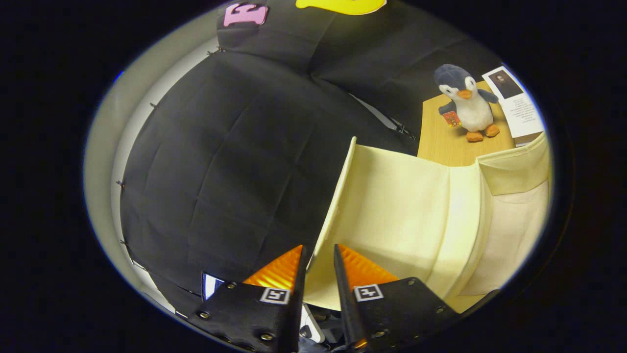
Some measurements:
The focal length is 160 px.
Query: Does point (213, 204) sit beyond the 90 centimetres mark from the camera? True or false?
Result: false
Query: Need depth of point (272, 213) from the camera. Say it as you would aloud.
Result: sixty-eight centimetres
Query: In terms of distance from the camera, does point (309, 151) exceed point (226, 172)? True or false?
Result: true
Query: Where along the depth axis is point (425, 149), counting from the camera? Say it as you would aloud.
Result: forty-eight centimetres
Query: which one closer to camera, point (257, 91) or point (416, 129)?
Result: point (257, 91)
